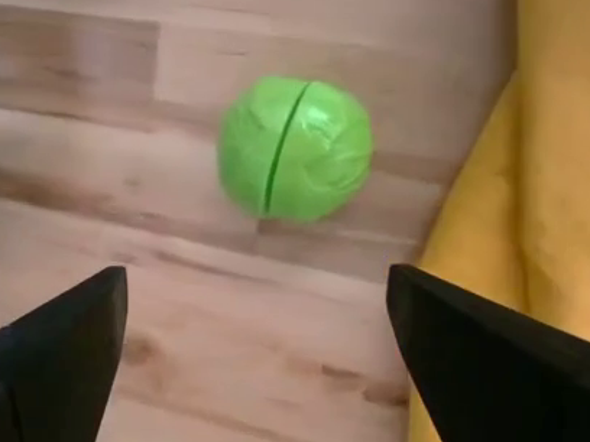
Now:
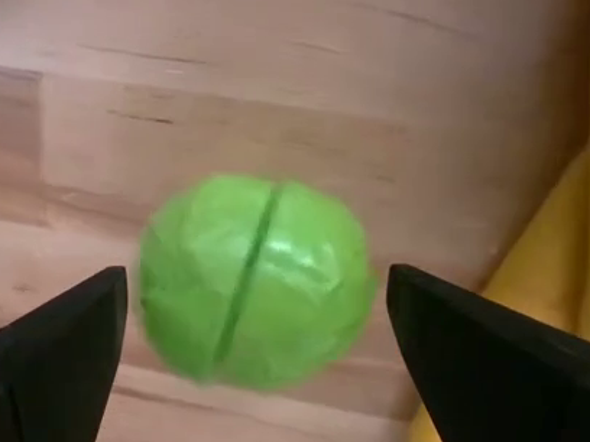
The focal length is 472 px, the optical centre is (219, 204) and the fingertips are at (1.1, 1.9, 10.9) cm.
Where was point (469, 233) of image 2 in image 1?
[447, 130]
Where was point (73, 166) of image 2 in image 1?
[176, 88]
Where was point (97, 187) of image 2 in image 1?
[191, 102]
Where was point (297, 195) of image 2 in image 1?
[320, 85]
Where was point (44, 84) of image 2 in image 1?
[158, 31]
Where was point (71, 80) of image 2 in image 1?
[177, 28]
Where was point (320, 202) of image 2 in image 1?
[336, 91]
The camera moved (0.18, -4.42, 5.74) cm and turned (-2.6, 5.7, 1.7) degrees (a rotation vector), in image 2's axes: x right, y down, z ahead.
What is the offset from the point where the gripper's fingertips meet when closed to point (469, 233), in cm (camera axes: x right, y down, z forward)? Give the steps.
In image 1: (447, 130)
Lens distortion: small
Corrected for the turn = (447, 130) rotated by (2.6, -5.7, -1.7) degrees = (391, 106)
Parallax in y = 106 − 233 = -127 px
Pixels from centre = 106 − 204 = -98 px
Depth = (focal length × move down − pixels from centre × move ahead) ÷ parallax = (472 × (-4.42) − (-98) × 5.74) ÷ (-127) = (-2086.24 − (-562.52)) ÷ (-127) = -1523.72 ÷ (-127) = 12.0 cm
Right of the camera = (x − centre x) × depth ÷ focal length = (469 − 219) × 12.0 ÷ 472 = 6.4 cm
Down from the camera = (y − centre y) × depth ÷ focal length = (233 − 204) × 12.0 ÷ 472 = 0.7 cm
Offset = (right, down, depth) − fingertips = (6.4, 0.7, 12.0) − (1.1, 1.9, 10.9) = (5.3, -1.2, 1.1) cm
Between the fingers? no
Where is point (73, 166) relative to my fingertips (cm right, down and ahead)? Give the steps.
In image 1: (176, 88)
Lens distortion: small
Corrected for the turn = (176, 88) rotated by (2.6, -5.7, -1.7) degrees = (123, 65)
Parallax in y = 65 − 166 = -101 px
Pixels from centre = 65 − 204 = -139 px
Depth = (focal length × move down − pixels from centre × move ahead) ÷ parallax = (472 × (-4.42) − (-139) × 5.74) ÷ (-101) = (-2086.24 − (-797.86)) ÷ (-101) = -1288.38 ÷ (-101) = 12.8 cm
Right of the camera = (x − centre x) × depth ÷ focal length = (73 − 219) × 12.8 ÷ 472 = -4.0 cm
Down from the camera = (y − centre y) × depth ÷ focal length = (166 − 204) × 12.8 ÷ 472 = -1.0 cm
Offset = (right, down, depth) − fingertips = (-4.0, -1.0, 12.8) − (1.1, 1.9, 10.9) = (-5.1, -2.9, 1.9) cm
Between the fingers? no
